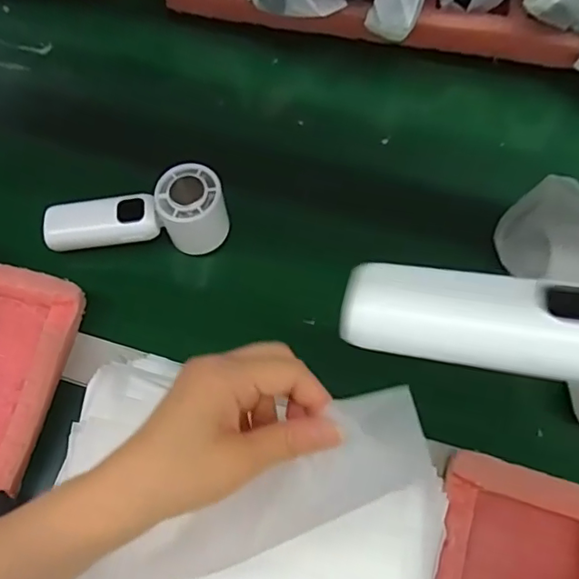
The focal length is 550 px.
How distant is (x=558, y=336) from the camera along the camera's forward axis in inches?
8.16

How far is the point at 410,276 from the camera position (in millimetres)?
227

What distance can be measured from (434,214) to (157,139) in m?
0.532

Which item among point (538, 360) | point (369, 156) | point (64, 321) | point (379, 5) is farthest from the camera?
point (369, 156)

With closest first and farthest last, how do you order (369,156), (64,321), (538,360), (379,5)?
(538,360) → (64,321) → (379,5) → (369,156)

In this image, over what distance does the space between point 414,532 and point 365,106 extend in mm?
544

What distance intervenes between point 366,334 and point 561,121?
1.846 feet

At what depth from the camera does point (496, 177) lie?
0.753m

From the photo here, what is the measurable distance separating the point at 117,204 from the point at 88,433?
0.197 meters

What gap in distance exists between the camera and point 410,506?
361 millimetres

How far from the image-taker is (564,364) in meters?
0.207

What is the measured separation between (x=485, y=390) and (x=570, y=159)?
453 millimetres

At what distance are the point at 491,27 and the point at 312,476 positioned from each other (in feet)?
1.595

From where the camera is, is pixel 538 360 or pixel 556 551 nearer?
pixel 538 360

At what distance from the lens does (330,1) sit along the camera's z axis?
586mm

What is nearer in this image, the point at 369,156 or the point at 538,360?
the point at 538,360

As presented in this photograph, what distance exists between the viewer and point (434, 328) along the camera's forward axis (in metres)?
0.217

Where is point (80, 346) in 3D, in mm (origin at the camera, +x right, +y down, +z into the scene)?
(-174, 48, 433)

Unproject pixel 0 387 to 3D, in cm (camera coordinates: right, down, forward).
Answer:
(-22.5, 7.6, 39.3)

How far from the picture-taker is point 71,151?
1027 millimetres

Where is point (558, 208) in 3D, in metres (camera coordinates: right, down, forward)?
(0.205, -0.058, 0.481)

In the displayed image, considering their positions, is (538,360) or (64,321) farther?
(64,321)

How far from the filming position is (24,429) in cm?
36.7
